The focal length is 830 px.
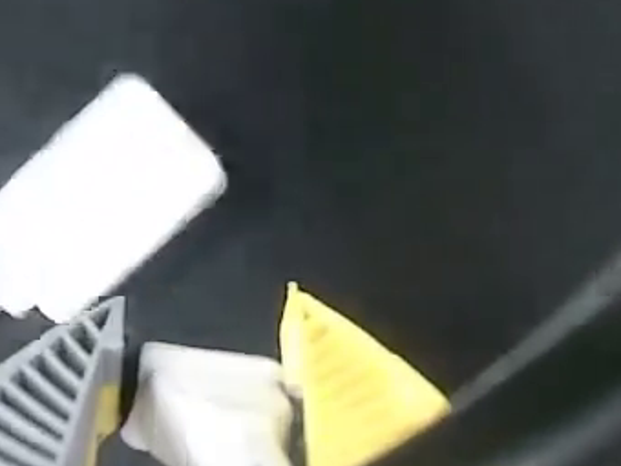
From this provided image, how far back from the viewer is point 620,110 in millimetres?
205

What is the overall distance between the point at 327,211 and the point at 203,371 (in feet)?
0.282

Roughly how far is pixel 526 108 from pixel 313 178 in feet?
0.172

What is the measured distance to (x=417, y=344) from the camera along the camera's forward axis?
7.89 inches

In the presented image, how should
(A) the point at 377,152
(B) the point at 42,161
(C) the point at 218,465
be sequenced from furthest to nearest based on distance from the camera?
(A) the point at 377,152 → (B) the point at 42,161 → (C) the point at 218,465

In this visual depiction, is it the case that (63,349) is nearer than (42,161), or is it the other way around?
(63,349)

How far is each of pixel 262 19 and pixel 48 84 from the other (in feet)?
0.172

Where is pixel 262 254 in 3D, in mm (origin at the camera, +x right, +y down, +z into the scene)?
(-11, 5, 194)

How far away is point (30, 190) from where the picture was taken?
170 mm

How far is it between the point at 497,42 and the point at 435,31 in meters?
0.015

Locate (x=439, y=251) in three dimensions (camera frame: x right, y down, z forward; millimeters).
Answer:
(30, 4, 200)

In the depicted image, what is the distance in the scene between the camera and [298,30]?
193mm

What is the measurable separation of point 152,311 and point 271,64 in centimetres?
6.4

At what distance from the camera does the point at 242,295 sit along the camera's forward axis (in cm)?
19.4

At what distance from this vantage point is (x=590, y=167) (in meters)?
0.204

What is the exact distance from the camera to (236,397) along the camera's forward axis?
11.1 centimetres

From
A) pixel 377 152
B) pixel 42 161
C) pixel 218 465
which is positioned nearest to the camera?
pixel 218 465

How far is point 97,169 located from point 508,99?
9.7 centimetres

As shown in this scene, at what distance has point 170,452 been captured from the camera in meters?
0.110

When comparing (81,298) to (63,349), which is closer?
(63,349)

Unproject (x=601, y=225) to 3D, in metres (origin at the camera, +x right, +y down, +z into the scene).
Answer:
(0.067, -0.002, 0.205)

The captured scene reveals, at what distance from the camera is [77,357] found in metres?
0.108
